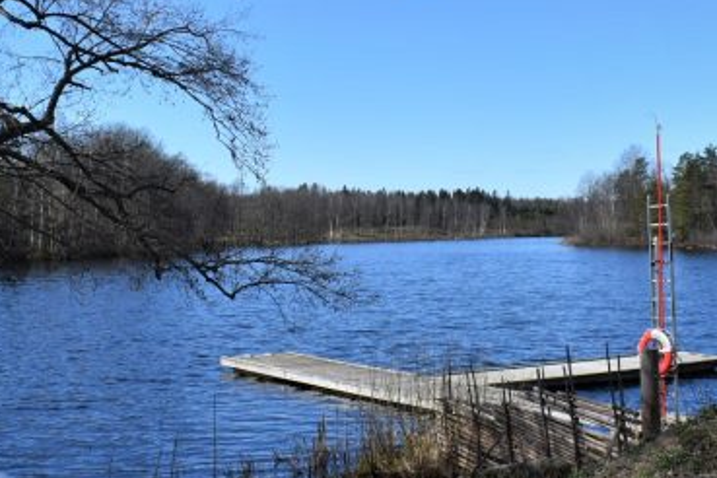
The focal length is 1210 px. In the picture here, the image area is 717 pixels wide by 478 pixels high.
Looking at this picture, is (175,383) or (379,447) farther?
(175,383)

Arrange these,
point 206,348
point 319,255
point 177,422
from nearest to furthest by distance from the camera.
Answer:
point 319,255, point 177,422, point 206,348

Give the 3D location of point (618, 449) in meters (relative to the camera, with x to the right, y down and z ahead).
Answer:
(3.10, 2.50, 14.76)

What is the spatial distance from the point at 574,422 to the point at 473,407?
2.21 m

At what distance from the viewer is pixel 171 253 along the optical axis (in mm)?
12608

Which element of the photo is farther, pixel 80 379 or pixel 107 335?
pixel 107 335

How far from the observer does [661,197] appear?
636 inches

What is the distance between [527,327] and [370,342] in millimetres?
6309

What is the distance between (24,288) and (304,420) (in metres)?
32.3

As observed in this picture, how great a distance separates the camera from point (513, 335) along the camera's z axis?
118 ft

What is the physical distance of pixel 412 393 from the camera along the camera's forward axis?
69.7ft

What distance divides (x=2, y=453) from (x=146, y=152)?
7.91 metres

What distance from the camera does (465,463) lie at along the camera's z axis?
56.6ft

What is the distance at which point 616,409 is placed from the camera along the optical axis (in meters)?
15.2

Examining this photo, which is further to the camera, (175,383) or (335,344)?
(335,344)

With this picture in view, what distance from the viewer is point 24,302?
4729 centimetres

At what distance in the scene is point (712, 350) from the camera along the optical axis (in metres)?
32.1

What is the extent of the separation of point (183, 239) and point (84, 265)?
3.81 ft

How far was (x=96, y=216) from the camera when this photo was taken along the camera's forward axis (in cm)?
1289

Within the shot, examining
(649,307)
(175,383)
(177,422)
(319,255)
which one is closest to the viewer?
(319,255)

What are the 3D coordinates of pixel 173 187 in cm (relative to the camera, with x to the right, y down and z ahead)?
(-201, -56, 1306)

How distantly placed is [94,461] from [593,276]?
51214 mm

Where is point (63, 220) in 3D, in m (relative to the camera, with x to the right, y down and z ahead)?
(-3.17, -0.20, 12.88)
